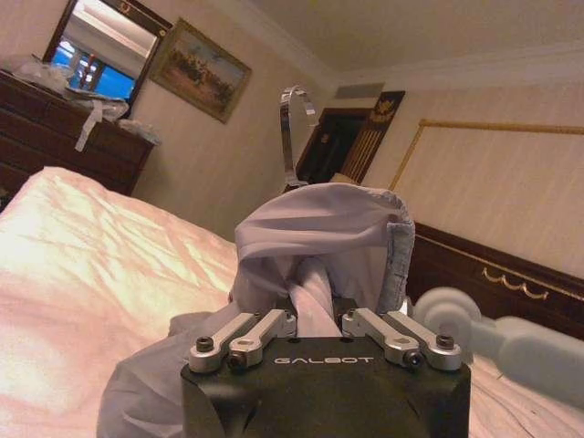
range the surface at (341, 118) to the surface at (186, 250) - 3.029 meters
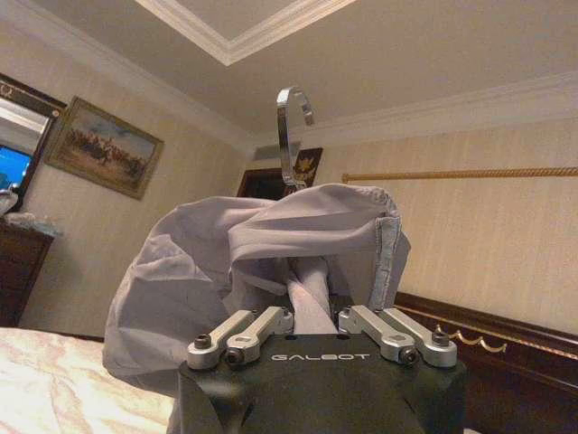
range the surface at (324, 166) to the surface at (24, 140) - 2.384 meters
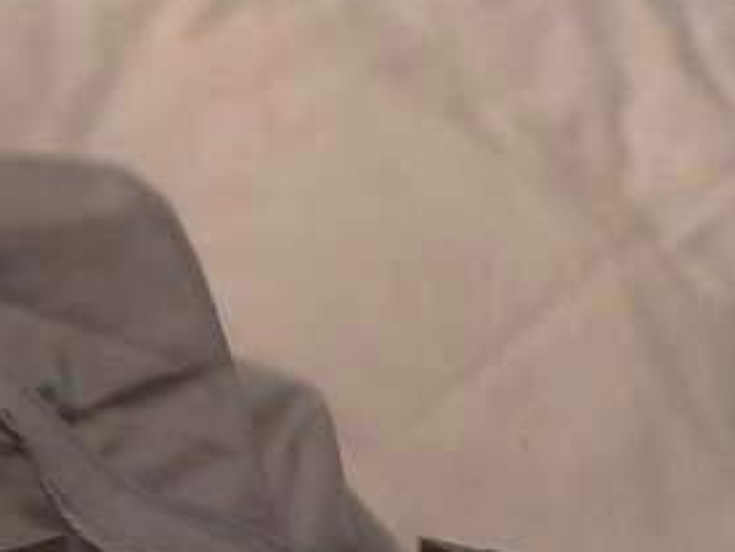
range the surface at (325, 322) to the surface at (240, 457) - 0.105 meters
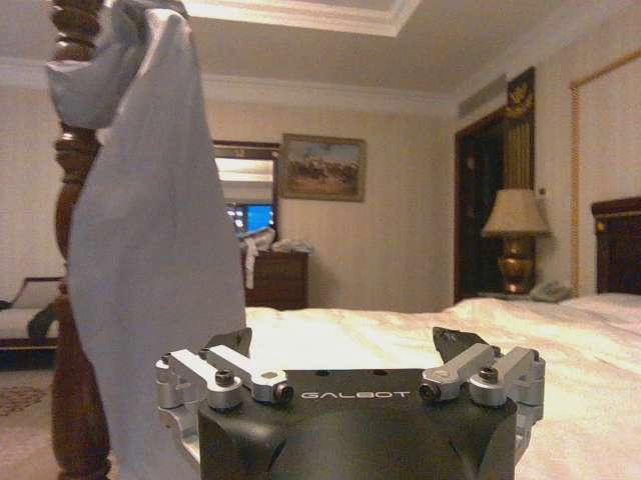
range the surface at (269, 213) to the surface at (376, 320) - 2.252 meters
